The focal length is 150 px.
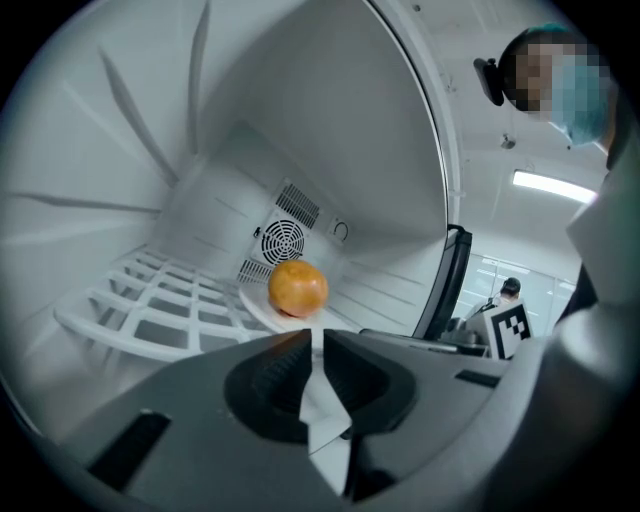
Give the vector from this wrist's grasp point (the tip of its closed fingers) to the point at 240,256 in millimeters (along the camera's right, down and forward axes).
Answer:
(-130, -53, 109)

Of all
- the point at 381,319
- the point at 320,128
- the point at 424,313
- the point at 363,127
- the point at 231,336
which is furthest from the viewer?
the point at 381,319

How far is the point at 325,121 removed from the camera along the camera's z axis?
5.51 inches

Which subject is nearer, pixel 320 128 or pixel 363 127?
pixel 363 127

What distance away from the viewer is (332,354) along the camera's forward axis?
9.3 cm

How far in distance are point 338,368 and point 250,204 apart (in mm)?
229

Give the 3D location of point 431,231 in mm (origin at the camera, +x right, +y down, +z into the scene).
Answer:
(210, -47, 243)

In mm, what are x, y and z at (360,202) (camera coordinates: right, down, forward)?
(79, -104, 275)

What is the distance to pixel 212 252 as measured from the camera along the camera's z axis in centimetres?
19.0

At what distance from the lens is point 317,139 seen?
0.565 ft

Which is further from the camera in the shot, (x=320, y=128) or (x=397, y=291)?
(x=397, y=291)

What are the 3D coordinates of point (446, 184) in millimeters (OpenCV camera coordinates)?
(168, -95, 154)

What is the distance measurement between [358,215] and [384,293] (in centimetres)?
17.4

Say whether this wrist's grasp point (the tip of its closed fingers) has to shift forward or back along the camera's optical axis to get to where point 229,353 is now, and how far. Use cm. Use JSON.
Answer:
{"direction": "back", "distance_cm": 4.9}

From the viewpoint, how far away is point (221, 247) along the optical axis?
0.647 feet

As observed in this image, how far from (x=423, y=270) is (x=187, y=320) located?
32.8 cm

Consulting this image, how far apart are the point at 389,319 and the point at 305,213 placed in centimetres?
25.4

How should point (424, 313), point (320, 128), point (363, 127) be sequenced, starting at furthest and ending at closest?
1. point (424, 313)
2. point (320, 128)
3. point (363, 127)

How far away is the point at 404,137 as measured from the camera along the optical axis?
0.121 meters

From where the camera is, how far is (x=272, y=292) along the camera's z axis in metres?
0.151

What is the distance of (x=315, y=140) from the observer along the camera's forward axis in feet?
0.572

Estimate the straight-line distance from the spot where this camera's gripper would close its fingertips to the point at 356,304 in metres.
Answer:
0.217

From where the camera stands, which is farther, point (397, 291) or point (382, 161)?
point (397, 291)

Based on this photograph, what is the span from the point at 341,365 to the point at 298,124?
0.252 m

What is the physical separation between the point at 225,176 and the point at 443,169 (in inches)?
11.13

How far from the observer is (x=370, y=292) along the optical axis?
299 millimetres

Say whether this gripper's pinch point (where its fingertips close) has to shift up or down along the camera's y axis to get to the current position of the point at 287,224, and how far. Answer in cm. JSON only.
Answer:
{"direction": "up", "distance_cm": 10.8}
